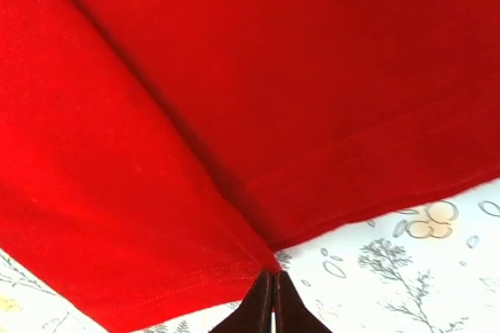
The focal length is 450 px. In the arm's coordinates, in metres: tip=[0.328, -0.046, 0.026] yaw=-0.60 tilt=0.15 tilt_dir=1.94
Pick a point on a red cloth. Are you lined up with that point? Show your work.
Red cloth: at (150, 113)
Spot straight below the gripper: (276, 249)
Error right in the image ≈ -0.035 m
Error up in the image ≈ 0.051 m
Image right, in the arm's axes = (cos(yaw), sin(yaw)) = (cos(-0.60), sin(-0.60)) = (0.825, -0.565)
Image up, in the arm's axes = (-sin(yaw), cos(yaw)) = (0.565, 0.825)
Move = error right × image right + error up × image up = -0.035 × (0.825, -0.565) + 0.051 × (0.565, 0.825) = (0.000, 0.062) m
Goal = tip + move = (0.328, -0.046) + (0.000, 0.062) = (0.328, 0.016) m
Distance to move = √(0.000² + 0.062²) = 0.062 m
Lined up (within 0.02 m)? 0.062 ≥ 0.02, so no
